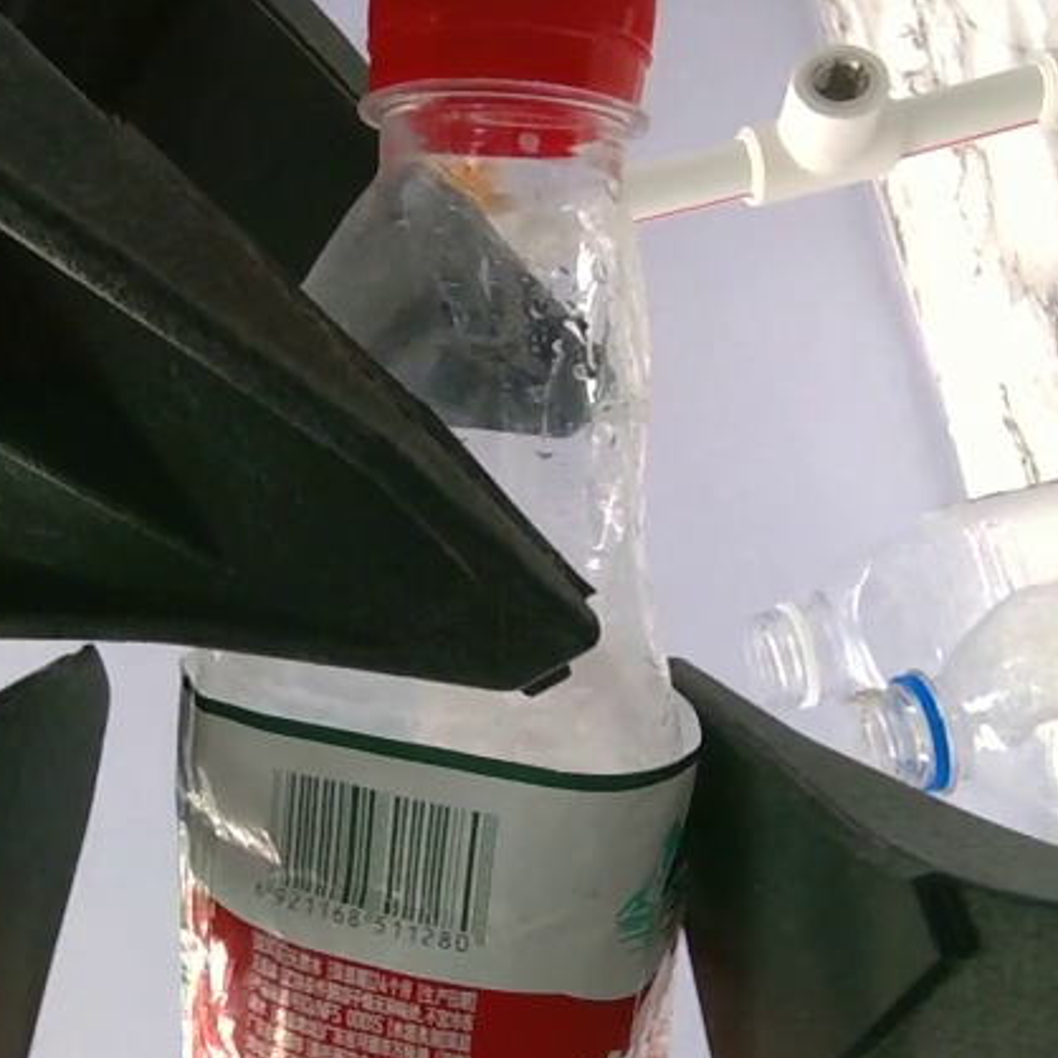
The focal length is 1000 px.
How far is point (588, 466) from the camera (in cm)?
10.3
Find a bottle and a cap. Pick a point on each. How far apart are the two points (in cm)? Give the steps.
Bottle: pixel (897, 613), depth ≈ 35.0 cm
Cap: pixel (542, 11), depth ≈ 9.8 cm
Difference across the image ≈ 17.4 cm
Depth difference = 35.0 − 9.8 = 25.2 cm
Total distance = √(difference across the image² + depth difference²) = √(17.4² + 25.2²) = 30.6 cm
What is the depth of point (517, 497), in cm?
10.1
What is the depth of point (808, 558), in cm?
68.4
